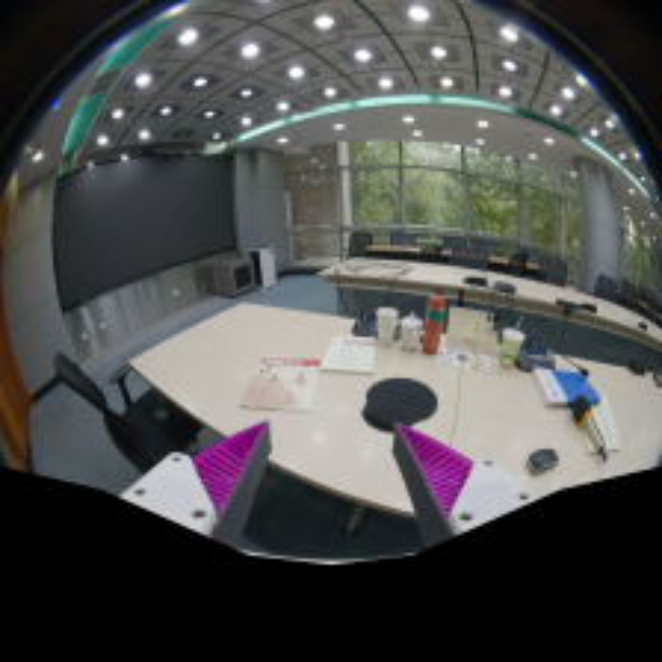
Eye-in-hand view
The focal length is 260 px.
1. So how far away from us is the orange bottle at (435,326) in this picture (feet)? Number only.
2.9
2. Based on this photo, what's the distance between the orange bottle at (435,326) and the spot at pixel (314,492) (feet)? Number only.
3.3
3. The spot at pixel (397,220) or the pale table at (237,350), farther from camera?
spot at pixel (397,220)
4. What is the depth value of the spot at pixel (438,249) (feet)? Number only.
9.6
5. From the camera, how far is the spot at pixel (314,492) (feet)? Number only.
3.8
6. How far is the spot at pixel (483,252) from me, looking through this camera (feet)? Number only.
8.1
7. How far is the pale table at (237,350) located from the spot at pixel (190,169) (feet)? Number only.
14.6
